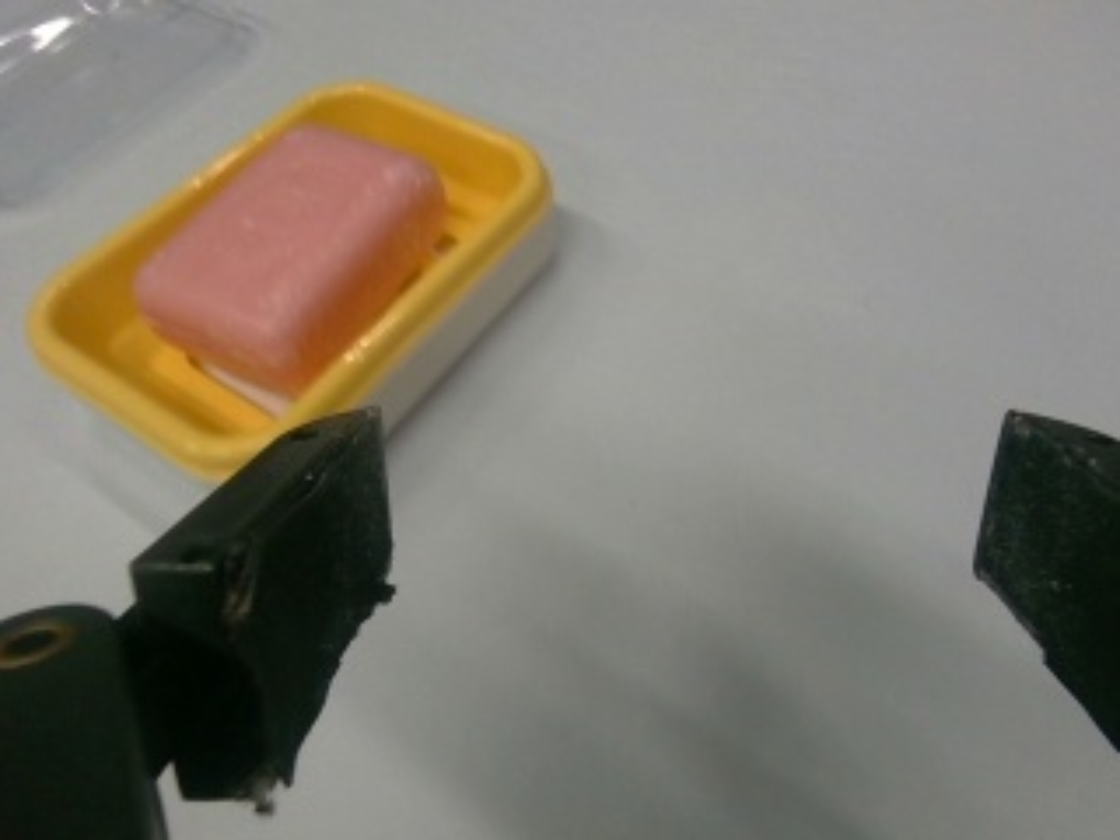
**Question:** Quick one: is the yellow dish under 55 mm wide?
**Answer:** no

**Question:** The yellow dish — depth? Use a full sentence.
**Answer:** The yellow dish appears at a camera distance of 202 mm.

**Question:** How far back from the lens is the pink soap bar? Use a full sentence.
**Answer:** Relative to the camera, the pink soap bar sits at a depth of 190 mm.

